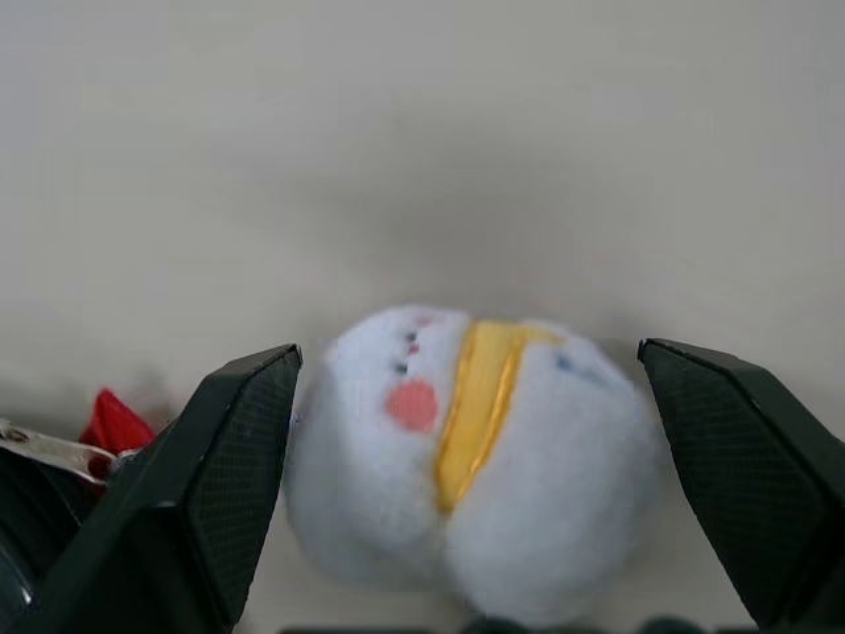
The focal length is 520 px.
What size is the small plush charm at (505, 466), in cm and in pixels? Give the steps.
Real size ≈ 6.0 cm
Opposite edges: (299, 418), (652, 500)
Size in the image = √((652 − 299)² + (500 − 418)²) = 362 px
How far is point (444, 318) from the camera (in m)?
0.095
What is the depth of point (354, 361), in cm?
9.2
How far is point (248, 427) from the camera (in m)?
0.074
